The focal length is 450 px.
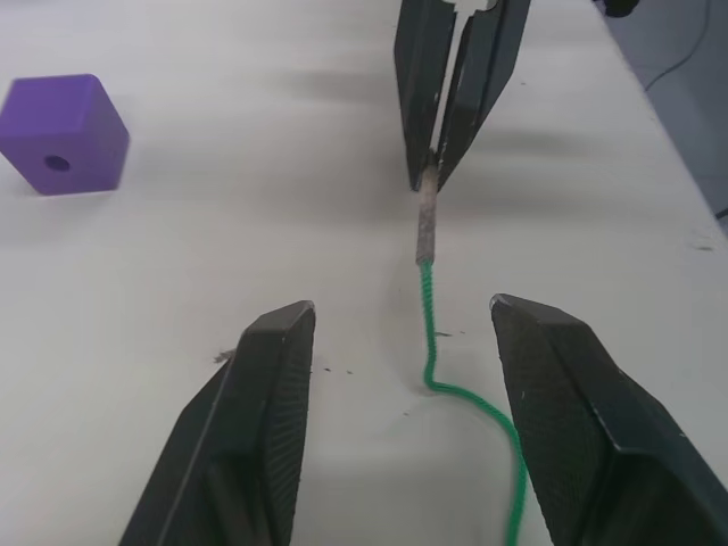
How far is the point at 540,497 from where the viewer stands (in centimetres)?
7.4

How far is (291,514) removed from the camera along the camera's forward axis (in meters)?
0.071

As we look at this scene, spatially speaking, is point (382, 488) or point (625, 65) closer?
point (382, 488)

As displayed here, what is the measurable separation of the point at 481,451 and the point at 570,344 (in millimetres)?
53

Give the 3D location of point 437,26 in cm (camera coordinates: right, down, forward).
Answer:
(1.9, -6.5, 11.8)

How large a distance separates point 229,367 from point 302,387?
0.016 m

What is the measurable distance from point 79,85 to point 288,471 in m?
0.148

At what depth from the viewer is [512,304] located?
3.46 inches

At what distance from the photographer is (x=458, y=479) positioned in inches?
4.24

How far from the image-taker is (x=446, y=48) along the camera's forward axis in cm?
12.1

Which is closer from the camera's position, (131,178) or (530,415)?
(530,415)

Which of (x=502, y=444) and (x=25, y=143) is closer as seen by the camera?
(x=502, y=444)

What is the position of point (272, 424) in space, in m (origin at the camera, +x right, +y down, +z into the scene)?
(-0.013, 0.021, 0.062)

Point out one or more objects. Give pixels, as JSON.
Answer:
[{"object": "cord", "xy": [428, 307]}]

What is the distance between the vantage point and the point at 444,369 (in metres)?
0.123

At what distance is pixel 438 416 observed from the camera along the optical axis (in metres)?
0.116

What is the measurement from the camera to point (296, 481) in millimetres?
74

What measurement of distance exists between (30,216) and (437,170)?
14.2 centimetres
